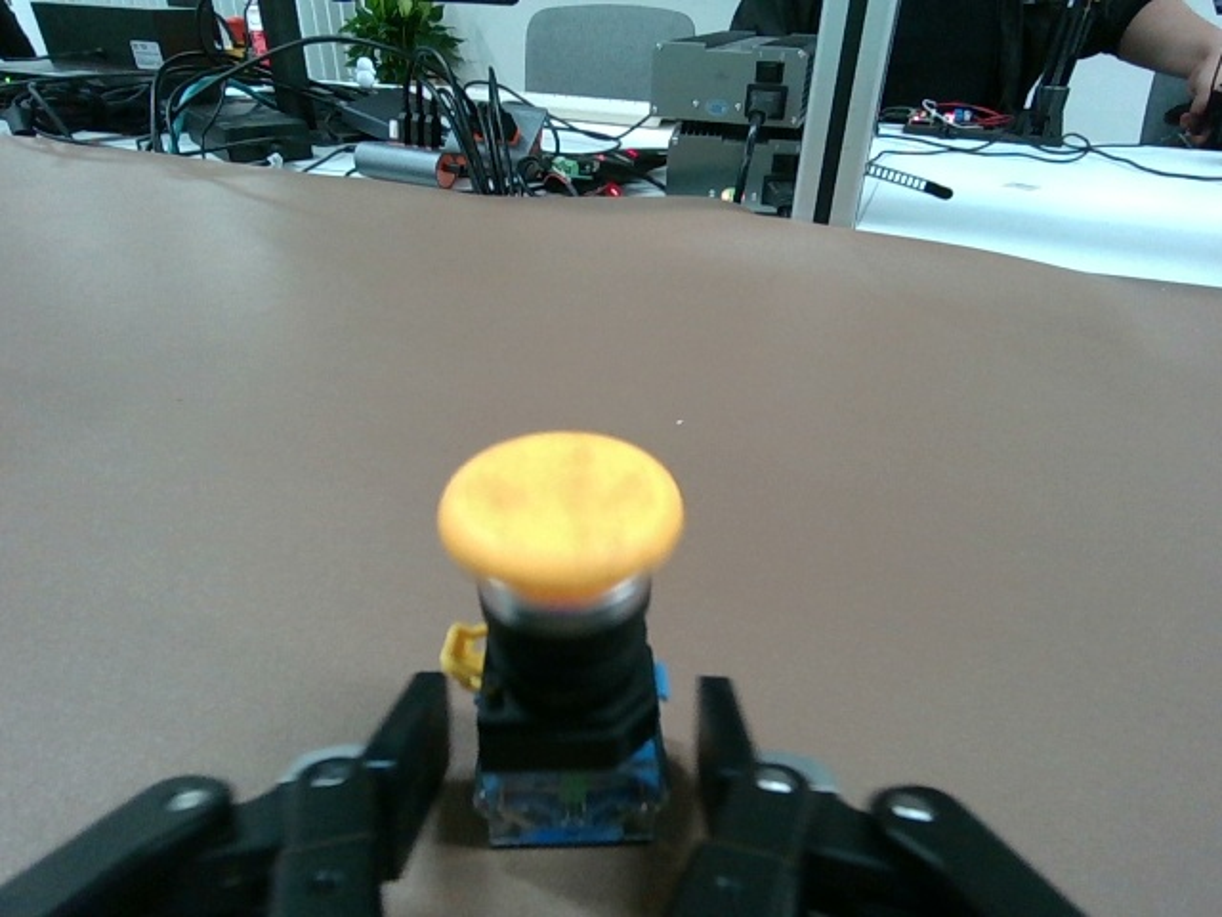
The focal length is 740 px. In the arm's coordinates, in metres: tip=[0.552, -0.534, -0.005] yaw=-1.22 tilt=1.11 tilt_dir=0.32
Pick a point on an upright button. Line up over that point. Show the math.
Upright button: at (566, 631)
Spot straight below the gripper: (570, 746)
Error right in the picture ~ 0.001 m
Error up in the picture ~ -0.028 m, after correcting for the viewing angle (in raw pixels, the point is above the landing spot)
Picture right, in the arm's axes = (cos(yaw), sin(yaw)) = (cos(-1.22), sin(-1.22)) = (0.344, -0.939)
Picture up, in the arm's axes = (-sin(yaw), cos(yaw)) = (0.939, 0.344)
Move = error right * picture right + error up * picture up = 0.001 * (0.344, -0.939) + (-0.028) * (0.939, 0.344) = (-0.026, -0.011) m
Goal = tip + move = (0.552, -0.534) + (-0.026, -0.011) = (0.526, -0.545) m
Distance to move = sqrt((-0.026)**2 + (-0.011)**2) = 0.028 m
Lined up already (within 0.02 m)? 0.028 >= 0.02, so no
